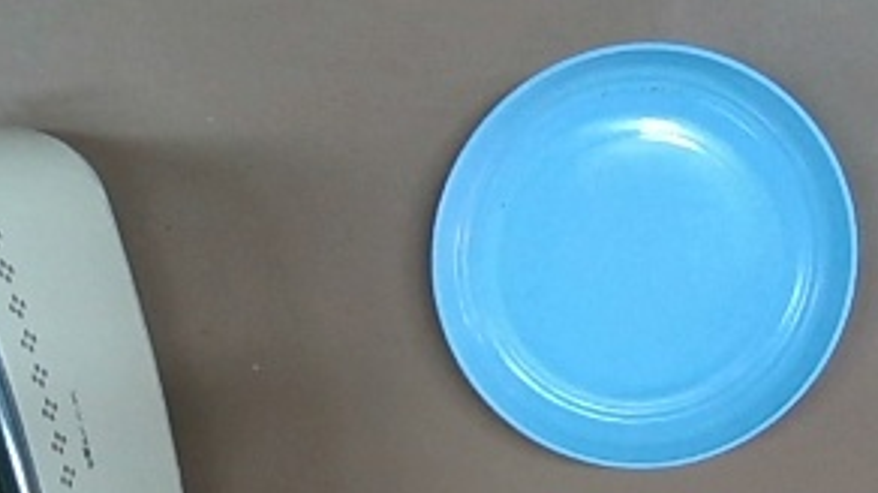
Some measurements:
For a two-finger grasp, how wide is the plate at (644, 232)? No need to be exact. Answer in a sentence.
The plate at (644, 232) is roughly 20 cm across.

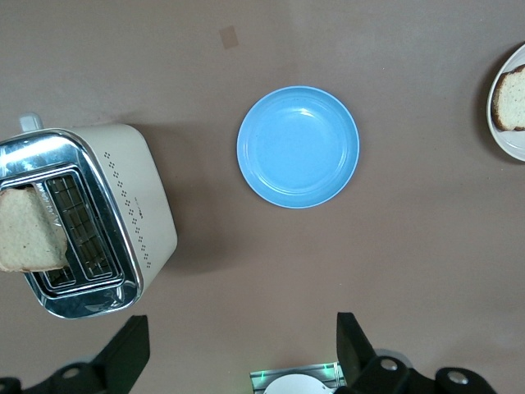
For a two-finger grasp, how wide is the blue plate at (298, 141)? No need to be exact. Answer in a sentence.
The blue plate at (298, 141) is roughly 20 cm across.

